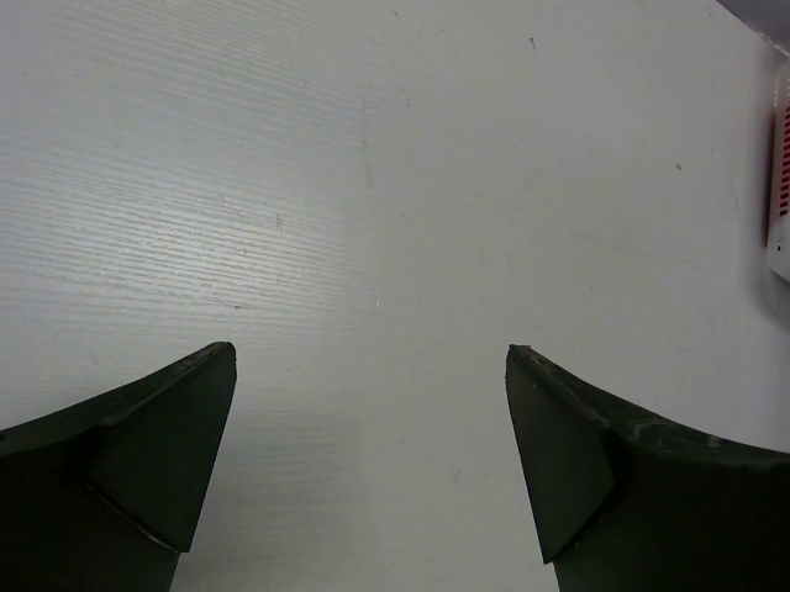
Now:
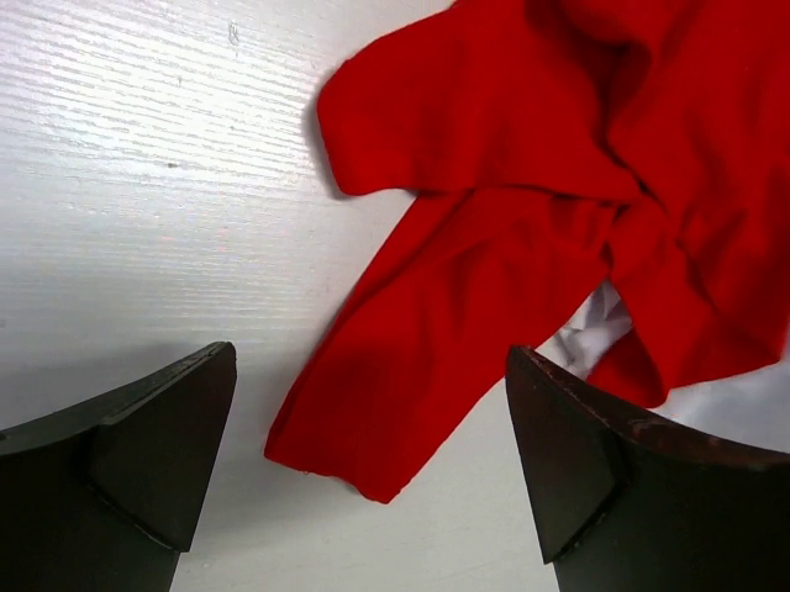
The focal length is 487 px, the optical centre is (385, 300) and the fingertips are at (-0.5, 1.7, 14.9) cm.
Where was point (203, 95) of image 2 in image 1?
[258, 260]
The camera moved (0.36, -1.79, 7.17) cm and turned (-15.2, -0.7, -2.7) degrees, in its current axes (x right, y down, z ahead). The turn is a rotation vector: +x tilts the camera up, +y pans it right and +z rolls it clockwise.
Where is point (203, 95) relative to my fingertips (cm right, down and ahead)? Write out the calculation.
In image 1: (258, 260)
Lens distortion: small
Corrected for the turn = (258, 260) rotated by (15.2, 0.7, 2.7) degrees = (262, 118)
Shift in x = 262 − 203 = 59 px
Pixels from centre = 262 − 385 = -123 px
Depth = (focal length × move right − pixels from centre × move ahead) ÷ shift = (487 × 0.36 − (-123) × 7.17) ÷ 59 = (175.32 − (-881.91)) ÷ 59 = 1057.23 ÷ 59 = 17.9 cm
Right of the camera = (x − centre x) × depth ÷ focal length = (203 − 385) × 17.9 ÷ 487 = -6.7 cm
Down from the camera = (y − centre y) × depth ÷ focal length = (95 − 300) × 17.9 ÷ 487 = -7.5 cm
From the fingertips = (right, down, depth) − fingertips = (-6.7, -7.5, 17.9) − (-0.5, 1.7, 14.9) = (-6.2, -9.2, 3.0) cm
If I closed now, would that point be between the fingertips? no
